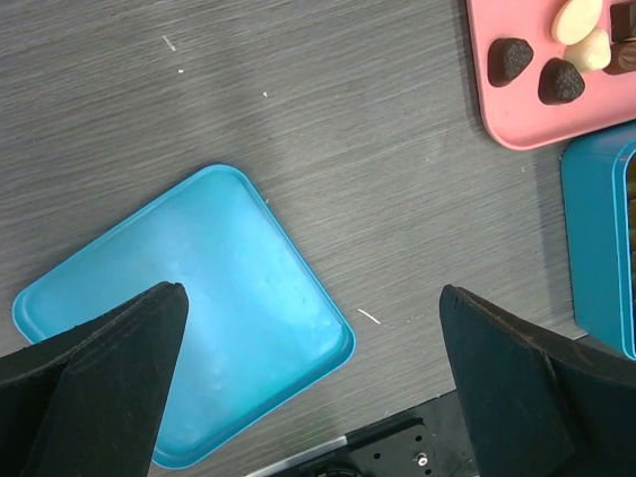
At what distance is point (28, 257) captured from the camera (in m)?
0.295

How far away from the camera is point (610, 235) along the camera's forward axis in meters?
0.325

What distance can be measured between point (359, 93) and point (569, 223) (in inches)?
8.19

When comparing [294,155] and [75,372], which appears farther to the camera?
[294,155]

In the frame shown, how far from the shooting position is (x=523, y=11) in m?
0.314

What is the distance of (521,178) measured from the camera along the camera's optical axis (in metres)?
0.351

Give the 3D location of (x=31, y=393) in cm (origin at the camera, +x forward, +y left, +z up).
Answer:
(6.9, 4.5, -2.4)

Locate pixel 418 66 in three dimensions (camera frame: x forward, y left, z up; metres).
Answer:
(0.312, -0.071, 0.122)

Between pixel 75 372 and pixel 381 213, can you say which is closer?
pixel 75 372

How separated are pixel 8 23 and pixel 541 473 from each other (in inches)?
13.11

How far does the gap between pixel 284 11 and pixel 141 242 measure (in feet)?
0.593

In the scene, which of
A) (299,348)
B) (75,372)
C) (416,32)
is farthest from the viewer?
(299,348)

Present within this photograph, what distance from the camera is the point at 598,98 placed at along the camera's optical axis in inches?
13.47

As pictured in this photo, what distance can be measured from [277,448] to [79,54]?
0.327 m

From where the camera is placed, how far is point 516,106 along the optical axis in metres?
0.331

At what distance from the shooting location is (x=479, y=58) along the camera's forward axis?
0.311 meters

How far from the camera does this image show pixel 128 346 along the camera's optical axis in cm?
10.5
